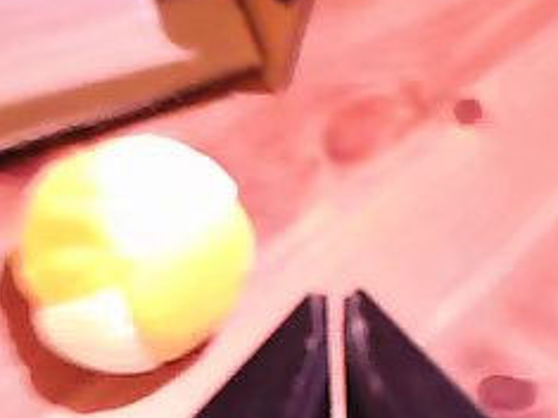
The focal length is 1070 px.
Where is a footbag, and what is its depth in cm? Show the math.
Pixel: (136, 250)
Edge pixels: (25, 296), (243, 208)
Size in pixels = sqrt((243 - 25)^2 + (296 - 208)^2) = 235 px
Physical size: about 5.5 cm
Distance = focal length * physical size / size in pixels = 1070 * 5.5 / 235 = 25.0 cm
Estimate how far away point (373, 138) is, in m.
0.343
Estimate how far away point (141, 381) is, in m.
0.270
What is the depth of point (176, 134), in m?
0.327
